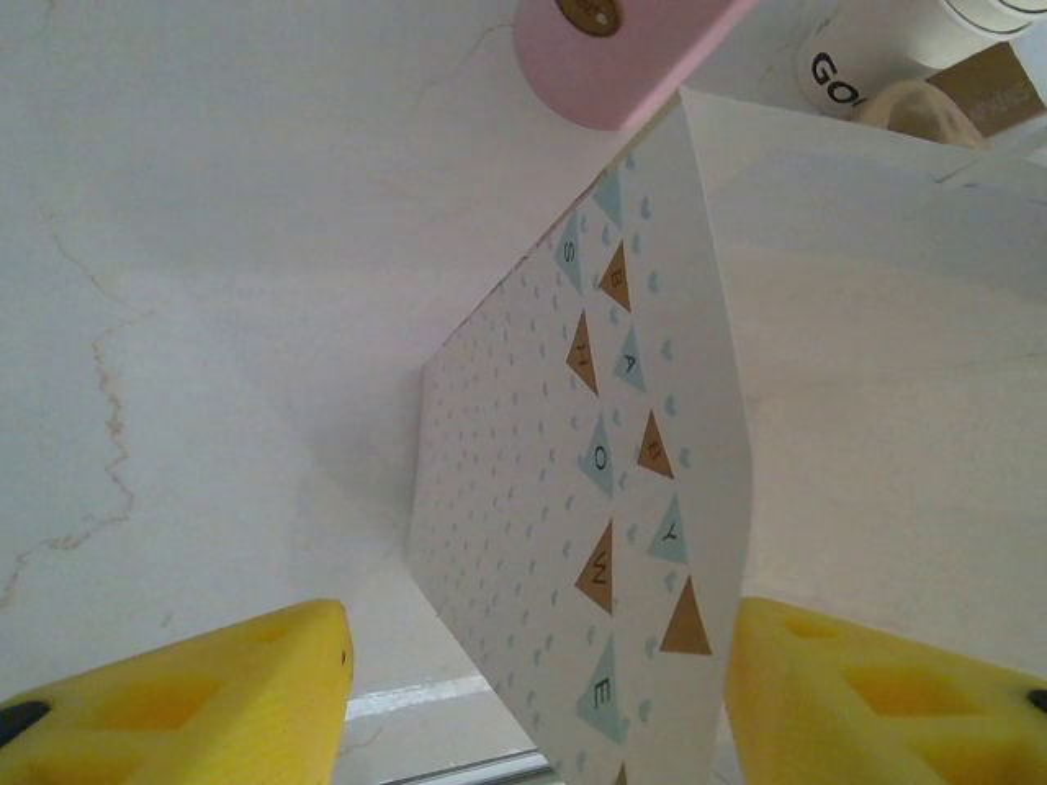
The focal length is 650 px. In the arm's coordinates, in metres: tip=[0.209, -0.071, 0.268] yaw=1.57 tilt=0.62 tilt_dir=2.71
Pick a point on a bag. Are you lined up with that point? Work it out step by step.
Bag: pixel (557, 491)
Going straight down, the gripper lands at: (397, 509)
Offset right in the image ≈ 0.019 m
Offset up in the image ≈ 0.018 m
Image right, in the arm's axes = (cos(yaw), sin(yaw)) = (cos(1.57), sin(1.57)) = (0.001, 1.000)
Image up, in the arm's axes = (-sin(yaw), cos(yaw)) = (-1.000, 0.001)
Move = offset right × image right + offset up × image up = 0.019 × (0.001, 1.000) + 0.018 × (-1.000, 0.001) = (-0.018, 0.019) m
Goal = tip + move = (0.209, -0.071) + (-0.018, 0.019) = (0.191, -0.052) m
Length of the move = √((-0.018)² + 0.019²) = 0.026 m
Lined up (within 0.02 m)? 0.026 ≥ 0.02, so no
